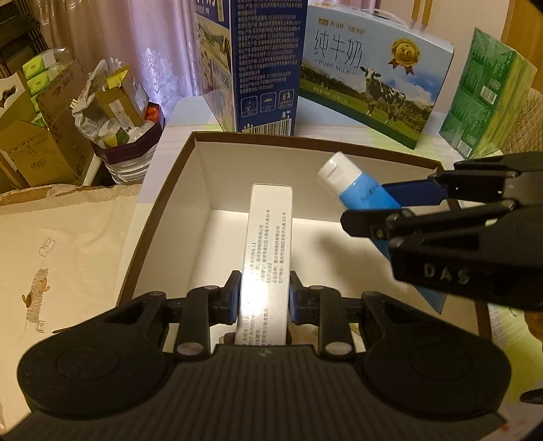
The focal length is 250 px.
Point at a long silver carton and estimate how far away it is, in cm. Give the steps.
Position in the image: (270, 244)
Opposite edges: (243, 263), (289, 267)
Apparent size = √((289 - 243)² + (267 - 263)²) = 46 px
True size ≈ 2.5 cm
Distance from the camera = focal length × true size / apparent size = 250 × 2.5 / 46 = 13.6 cm
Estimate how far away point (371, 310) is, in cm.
8.0
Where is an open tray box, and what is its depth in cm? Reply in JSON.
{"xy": [163, 190], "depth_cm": 17.9}
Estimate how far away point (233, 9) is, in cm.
19.2
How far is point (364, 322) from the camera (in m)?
0.085
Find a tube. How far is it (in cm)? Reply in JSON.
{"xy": [356, 185], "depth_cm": 16.0}
